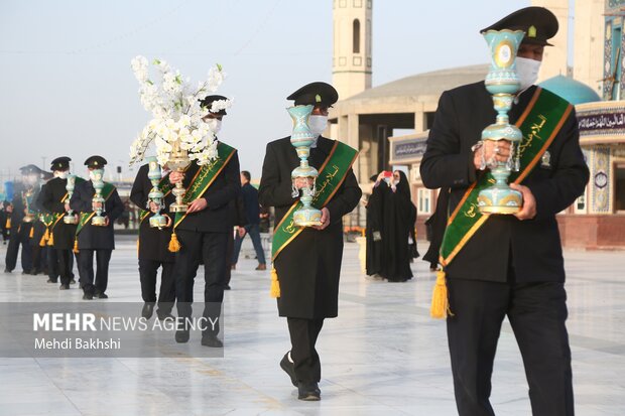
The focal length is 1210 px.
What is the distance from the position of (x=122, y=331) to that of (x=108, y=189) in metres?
4.18

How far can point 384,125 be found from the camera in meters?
64.9

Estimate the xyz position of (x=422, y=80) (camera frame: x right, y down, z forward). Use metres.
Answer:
(5.96, -6.91, 65.06)

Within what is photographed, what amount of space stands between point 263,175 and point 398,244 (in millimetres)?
10312

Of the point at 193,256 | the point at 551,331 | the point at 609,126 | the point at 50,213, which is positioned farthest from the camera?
the point at 609,126

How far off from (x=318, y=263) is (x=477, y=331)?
2491 mm

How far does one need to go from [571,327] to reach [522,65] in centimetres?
643

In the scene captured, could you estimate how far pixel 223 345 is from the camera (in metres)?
8.83

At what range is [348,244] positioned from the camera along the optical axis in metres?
38.1

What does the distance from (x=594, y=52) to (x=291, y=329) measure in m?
32.6

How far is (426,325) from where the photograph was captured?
10484 millimetres

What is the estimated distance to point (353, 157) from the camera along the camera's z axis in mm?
7062

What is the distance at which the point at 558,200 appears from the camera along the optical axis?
4316 mm

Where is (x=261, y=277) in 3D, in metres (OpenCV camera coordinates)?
(-0.75, 1.03, 17.86)

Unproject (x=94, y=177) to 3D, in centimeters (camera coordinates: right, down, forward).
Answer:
(-244, -34, 1348)

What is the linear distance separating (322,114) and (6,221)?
31948 mm

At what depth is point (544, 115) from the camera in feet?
14.7

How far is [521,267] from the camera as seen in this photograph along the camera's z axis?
4316mm

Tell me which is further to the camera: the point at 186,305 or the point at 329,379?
the point at 186,305

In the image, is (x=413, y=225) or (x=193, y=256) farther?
(x=413, y=225)

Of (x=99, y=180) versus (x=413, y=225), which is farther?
(x=413, y=225)

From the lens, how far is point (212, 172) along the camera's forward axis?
889 centimetres

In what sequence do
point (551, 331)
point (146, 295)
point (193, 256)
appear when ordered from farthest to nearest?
1. point (146, 295)
2. point (193, 256)
3. point (551, 331)
